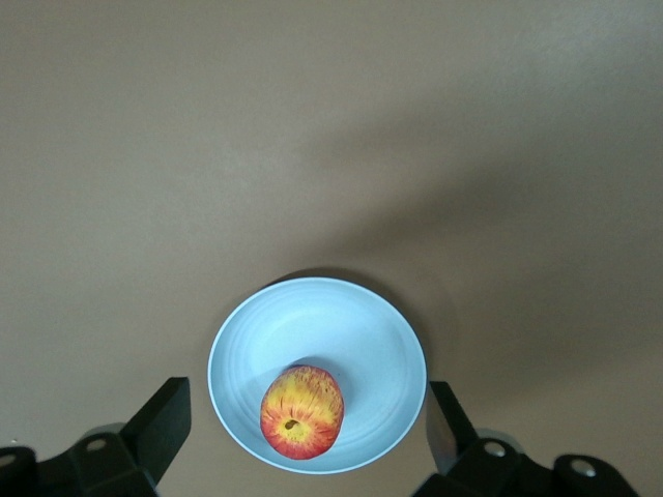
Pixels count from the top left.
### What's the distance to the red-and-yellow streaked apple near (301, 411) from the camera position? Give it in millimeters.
Maybe 326 mm.

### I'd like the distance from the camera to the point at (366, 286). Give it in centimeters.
About 37.0 cm.

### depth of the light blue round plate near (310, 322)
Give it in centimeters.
The camera is 37.4 cm from the light blue round plate near (310, 322).

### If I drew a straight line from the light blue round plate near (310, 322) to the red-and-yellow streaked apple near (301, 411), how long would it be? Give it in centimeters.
roughly 8.0 cm

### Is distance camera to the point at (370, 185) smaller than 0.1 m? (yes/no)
No

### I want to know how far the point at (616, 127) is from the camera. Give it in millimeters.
The point at (616, 127) sits about 334 mm away.

